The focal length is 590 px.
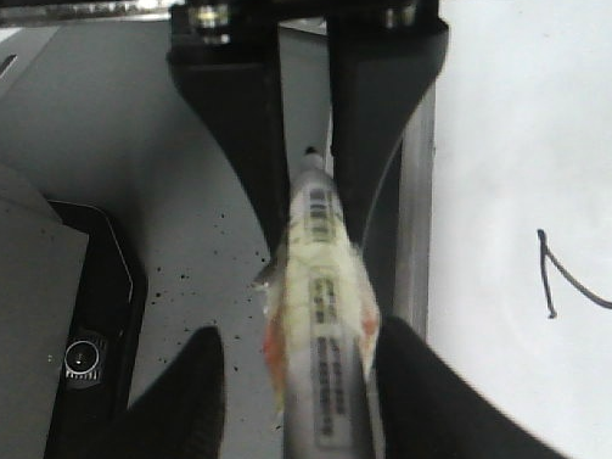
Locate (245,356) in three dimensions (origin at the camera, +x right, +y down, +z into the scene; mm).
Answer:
(-114, 236, 1127)

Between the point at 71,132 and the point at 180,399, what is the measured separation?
1199 mm

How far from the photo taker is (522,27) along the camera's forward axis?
1.093 ft

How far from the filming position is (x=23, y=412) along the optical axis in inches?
30.39

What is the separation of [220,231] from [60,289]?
374 mm

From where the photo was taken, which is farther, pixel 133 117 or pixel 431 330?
pixel 133 117

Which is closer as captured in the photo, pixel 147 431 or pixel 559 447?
pixel 147 431

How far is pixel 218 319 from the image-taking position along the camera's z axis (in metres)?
1.135

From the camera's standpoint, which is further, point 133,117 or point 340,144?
point 133,117

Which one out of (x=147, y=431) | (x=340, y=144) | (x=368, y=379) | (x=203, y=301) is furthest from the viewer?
(x=203, y=301)

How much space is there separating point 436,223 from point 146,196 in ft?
3.025

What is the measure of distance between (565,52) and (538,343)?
0.495 ft

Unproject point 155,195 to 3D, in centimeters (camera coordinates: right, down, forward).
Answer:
(-29.8, -6.8, 117.7)

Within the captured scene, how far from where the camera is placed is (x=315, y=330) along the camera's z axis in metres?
0.109

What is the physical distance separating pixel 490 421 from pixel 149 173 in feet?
3.820

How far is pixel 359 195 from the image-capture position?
0.149 metres

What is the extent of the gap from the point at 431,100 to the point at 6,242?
561 mm

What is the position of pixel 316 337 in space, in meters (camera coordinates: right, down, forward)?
(0.002, 0.019, 0.107)

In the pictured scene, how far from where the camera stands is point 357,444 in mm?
89

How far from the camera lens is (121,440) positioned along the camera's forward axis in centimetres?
7.6

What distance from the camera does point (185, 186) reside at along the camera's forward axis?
1193 millimetres

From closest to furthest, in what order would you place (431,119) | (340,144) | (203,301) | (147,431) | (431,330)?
(147,431)
(340,144)
(431,330)
(431,119)
(203,301)

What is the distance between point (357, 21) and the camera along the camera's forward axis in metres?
0.125
